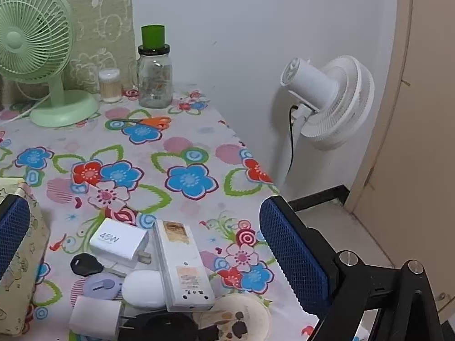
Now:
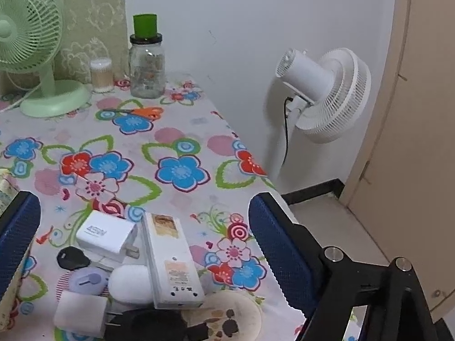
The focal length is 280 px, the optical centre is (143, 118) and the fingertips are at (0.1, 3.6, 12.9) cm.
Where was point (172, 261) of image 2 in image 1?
[183, 266]
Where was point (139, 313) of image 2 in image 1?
[152, 316]
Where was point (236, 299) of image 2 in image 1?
[245, 301]
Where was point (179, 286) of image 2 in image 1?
[191, 290]
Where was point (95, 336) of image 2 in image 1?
[108, 339]
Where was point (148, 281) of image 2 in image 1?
[160, 285]
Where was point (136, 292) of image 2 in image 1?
[149, 296]
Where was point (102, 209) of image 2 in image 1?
[114, 216]
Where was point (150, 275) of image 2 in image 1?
[162, 280]
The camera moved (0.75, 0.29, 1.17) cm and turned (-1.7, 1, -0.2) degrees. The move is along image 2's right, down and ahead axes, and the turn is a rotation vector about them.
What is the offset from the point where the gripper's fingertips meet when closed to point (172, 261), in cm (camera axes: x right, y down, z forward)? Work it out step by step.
Match in image 1: (183, 266)
Lens distortion: too large to triangulate
Estimated depth ≈ 24.7 cm
Right of the camera ≈ 2.8 cm
Down from the camera ≈ 14.0 cm
From the fingertips = (right, down, depth) - fingertips = (2.8, 14.0, 24.7) - (0.1, 3.6, 12.9) = (2.7, 10.4, 11.8) cm
Would the fingertips close on that exact spot? no
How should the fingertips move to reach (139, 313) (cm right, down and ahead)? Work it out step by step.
Match in image 1: (152, 316)
Lens distortion: too large to triangulate
Estimated depth ≈ 21.0 cm
Right of the camera ≈ -0.4 cm
Down from the camera ≈ 17.8 cm
From the fingertips = (right, down, depth) - fingertips = (-0.4, 17.8, 21.0) - (0.1, 3.6, 12.9) = (-0.5, 14.2, 8.1) cm
Would the fingertips close on that exact spot? no
